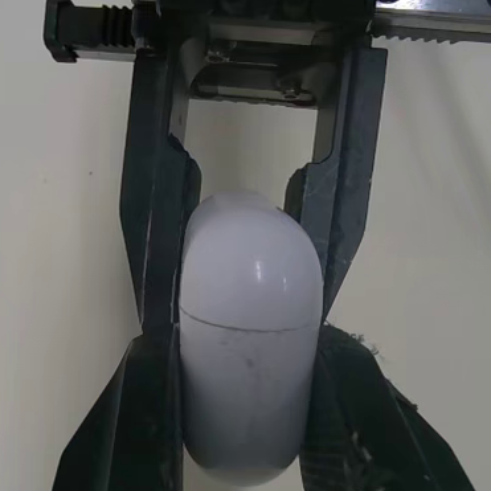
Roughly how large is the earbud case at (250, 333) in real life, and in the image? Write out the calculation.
Real size ≈ 4.6 cm
Opposite edges: (250, 192), (250, 485)
Size in the image = 485 - 192 = 293 px
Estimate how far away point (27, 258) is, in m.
0.249
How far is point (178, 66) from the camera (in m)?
0.112
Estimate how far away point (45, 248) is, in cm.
24.9
